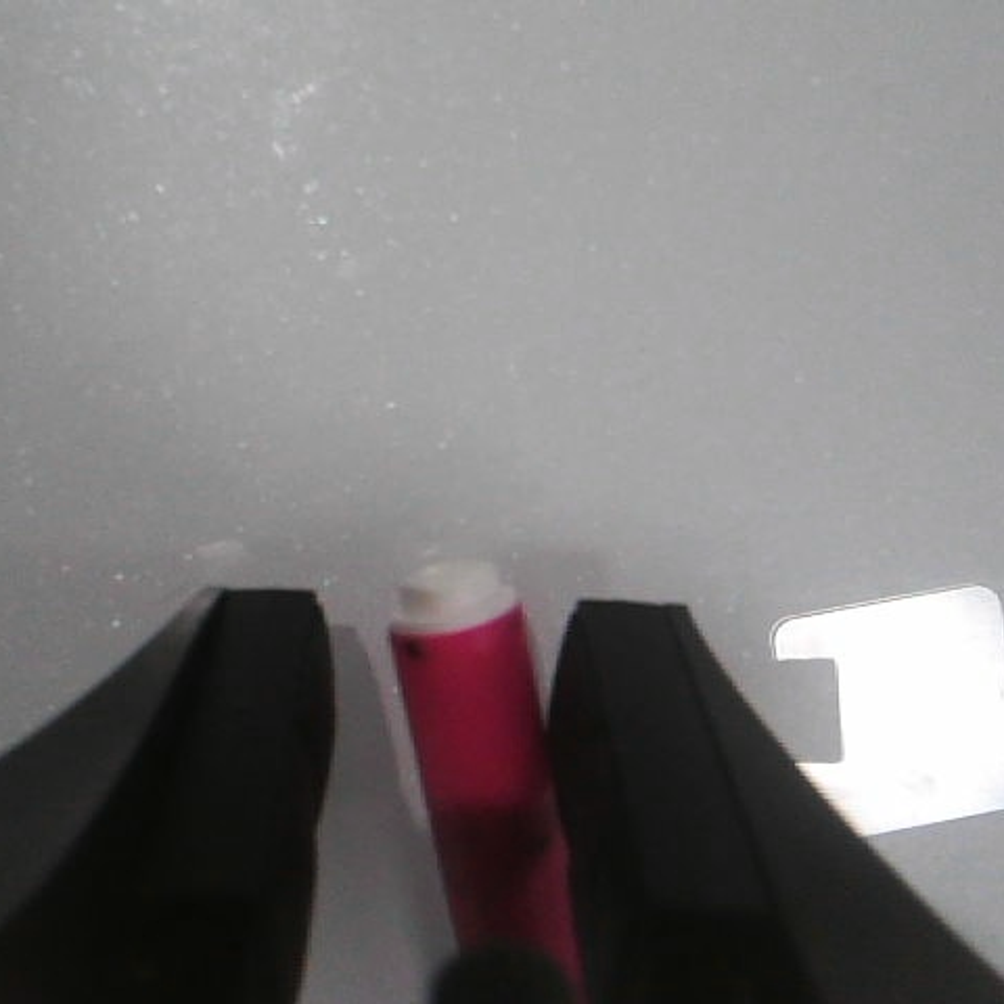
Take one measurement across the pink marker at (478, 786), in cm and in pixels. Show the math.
True size ≈ 1.4 cm
Edges: (426, 796), (548, 775)
Size in the image = √((548 - 426)² + (796 - 775)²) = 124 px
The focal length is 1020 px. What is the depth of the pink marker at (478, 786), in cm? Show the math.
Depth = focal length · true size / size in the image = 1020 · 1.4 / 124 = 11.5 cm
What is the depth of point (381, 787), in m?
0.141
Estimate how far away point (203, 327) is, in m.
0.133
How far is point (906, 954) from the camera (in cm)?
6.8
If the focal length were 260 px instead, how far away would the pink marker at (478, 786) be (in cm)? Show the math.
Depth = focal length · true size / size in the image = 260 · 1.4 / 124 = 2.9 cm
